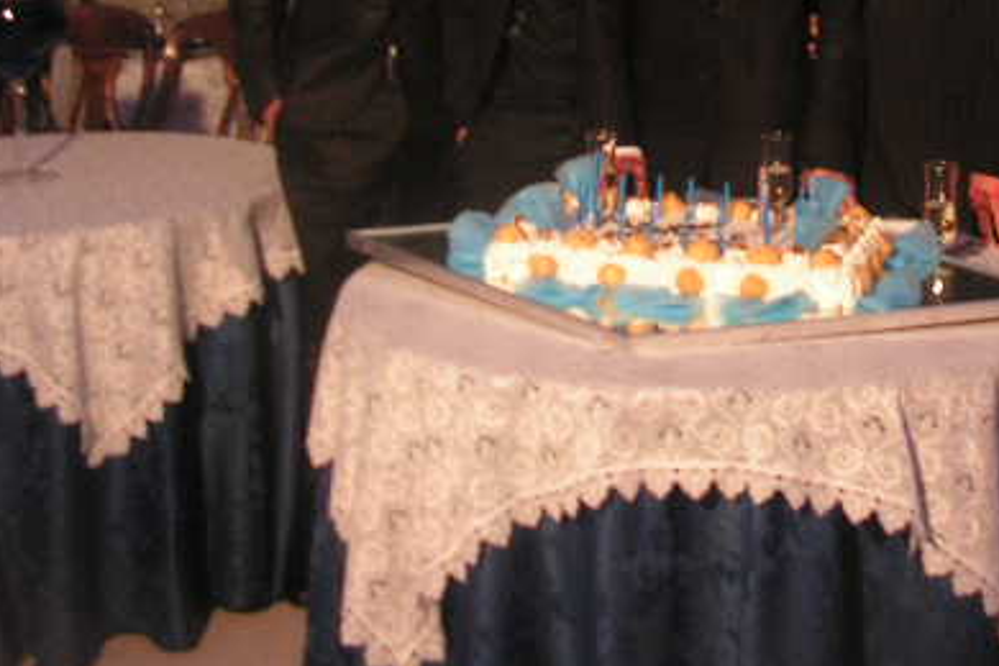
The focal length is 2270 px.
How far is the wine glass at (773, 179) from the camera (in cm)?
338.6
